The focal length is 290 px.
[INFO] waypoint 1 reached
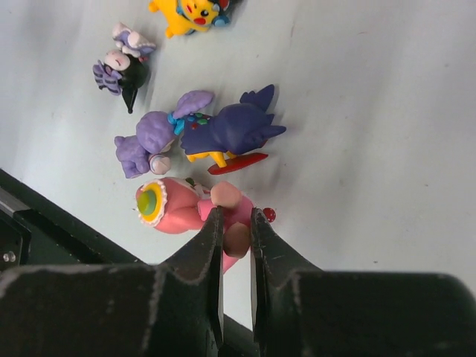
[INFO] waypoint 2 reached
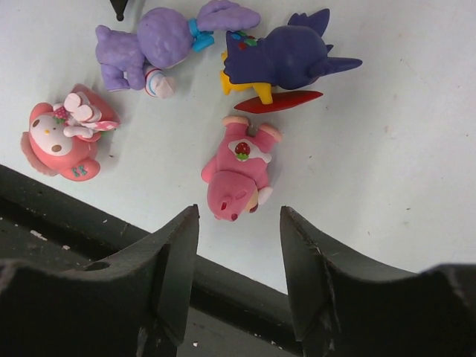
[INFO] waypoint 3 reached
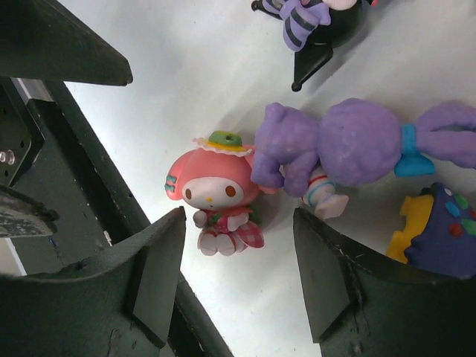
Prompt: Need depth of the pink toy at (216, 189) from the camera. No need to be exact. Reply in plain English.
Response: That's 13 centimetres.

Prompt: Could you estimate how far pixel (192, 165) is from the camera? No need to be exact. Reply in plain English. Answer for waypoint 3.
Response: 14 centimetres, roughly.

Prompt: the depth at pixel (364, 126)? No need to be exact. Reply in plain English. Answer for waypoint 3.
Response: Pixel (364, 126) sits about 10 centimetres away.

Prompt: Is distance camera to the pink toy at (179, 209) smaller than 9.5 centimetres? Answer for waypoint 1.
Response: nope

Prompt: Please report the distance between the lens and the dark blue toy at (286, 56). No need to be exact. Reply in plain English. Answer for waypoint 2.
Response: About 15 centimetres from the camera.

